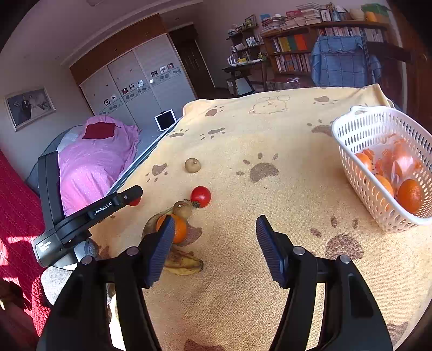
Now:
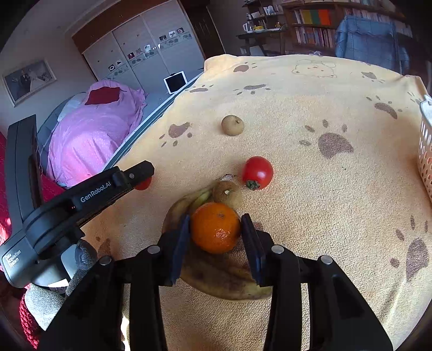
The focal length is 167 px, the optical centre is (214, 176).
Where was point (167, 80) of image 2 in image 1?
[158, 117]
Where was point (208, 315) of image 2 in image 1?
[165, 285]
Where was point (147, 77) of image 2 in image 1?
[140, 112]
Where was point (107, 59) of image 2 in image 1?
[102, 93]
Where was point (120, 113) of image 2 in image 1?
[115, 149]
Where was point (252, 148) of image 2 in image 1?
[203, 181]
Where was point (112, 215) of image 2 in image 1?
[110, 230]
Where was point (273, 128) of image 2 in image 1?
[220, 164]
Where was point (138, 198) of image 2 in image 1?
[129, 217]
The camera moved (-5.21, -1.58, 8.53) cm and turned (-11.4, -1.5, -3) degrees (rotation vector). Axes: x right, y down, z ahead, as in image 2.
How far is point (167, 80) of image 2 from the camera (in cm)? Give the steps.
Same point in image 1: (158, 117)
Lens distortion: too large to triangulate
Depth ≈ 125.0 cm
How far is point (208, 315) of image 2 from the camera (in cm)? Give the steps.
Same point in image 1: (165, 285)
Lens distortion: too large to triangulate
Depth ≈ 9.4 cm
